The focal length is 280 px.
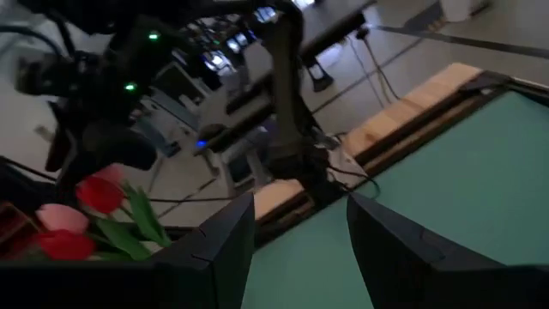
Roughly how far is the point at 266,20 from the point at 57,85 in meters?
0.339

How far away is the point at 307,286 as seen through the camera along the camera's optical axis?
43.3 cm

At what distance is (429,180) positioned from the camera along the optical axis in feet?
1.448

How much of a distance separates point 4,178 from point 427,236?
1.725 feet

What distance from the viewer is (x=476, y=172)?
16.00 inches

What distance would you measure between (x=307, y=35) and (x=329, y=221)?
2.244 ft

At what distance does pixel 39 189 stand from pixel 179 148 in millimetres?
3775

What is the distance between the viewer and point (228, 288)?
7.0cm

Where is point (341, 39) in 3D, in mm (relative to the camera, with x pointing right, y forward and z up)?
(207, 889, 374)

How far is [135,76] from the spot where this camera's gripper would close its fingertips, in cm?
26.0

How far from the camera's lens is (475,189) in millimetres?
392

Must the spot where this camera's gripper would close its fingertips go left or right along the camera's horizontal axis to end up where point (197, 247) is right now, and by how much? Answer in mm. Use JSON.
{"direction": "left", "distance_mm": 29}

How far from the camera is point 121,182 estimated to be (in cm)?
32.1

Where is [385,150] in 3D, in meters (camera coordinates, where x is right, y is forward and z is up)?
(0.209, 0.536, 0.011)

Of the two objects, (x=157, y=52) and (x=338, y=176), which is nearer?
(x=157, y=52)

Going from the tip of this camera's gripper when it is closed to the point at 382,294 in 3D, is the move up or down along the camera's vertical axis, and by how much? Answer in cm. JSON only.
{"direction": "down", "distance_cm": 2.1}

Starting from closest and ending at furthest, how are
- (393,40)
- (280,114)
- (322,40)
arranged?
(280,114), (322,40), (393,40)

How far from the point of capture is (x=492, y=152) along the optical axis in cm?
41.4

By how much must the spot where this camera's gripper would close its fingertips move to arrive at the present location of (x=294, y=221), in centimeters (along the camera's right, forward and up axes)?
(2.3, 42.7, -10.7)

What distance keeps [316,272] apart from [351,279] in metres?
0.060

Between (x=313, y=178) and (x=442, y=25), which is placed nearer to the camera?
(x=313, y=178)

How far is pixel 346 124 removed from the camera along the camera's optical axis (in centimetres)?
225.3

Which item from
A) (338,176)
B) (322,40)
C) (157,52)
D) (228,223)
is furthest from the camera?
(322,40)

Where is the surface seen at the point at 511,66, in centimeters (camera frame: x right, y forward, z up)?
(145.1, 170.9, 55.5)

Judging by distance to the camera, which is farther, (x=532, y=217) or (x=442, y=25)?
(x=442, y=25)

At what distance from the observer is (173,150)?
3977mm

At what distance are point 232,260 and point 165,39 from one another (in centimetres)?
28.3
